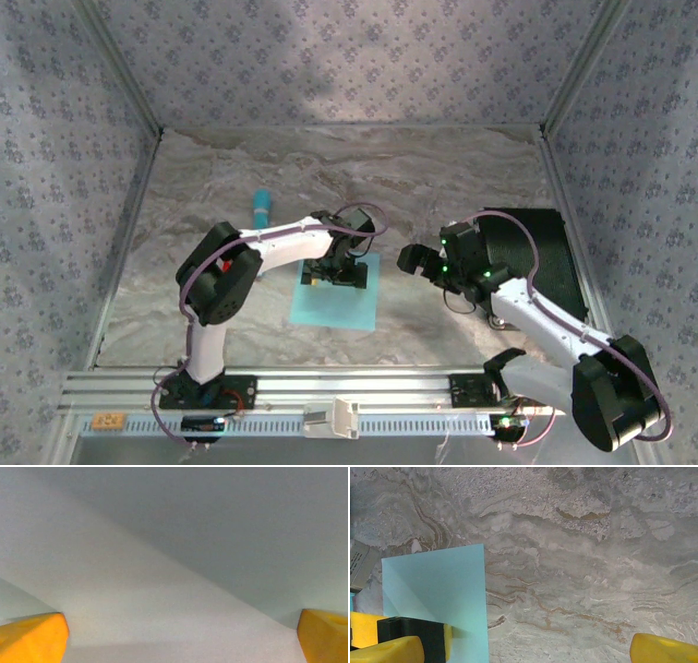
shift to point the jaws at the paper at pixel [174, 513] ... 0.00 meters left, then 0.05 meters up
the paper at pixel [174, 513] z distance from camera ... 0.07 meters
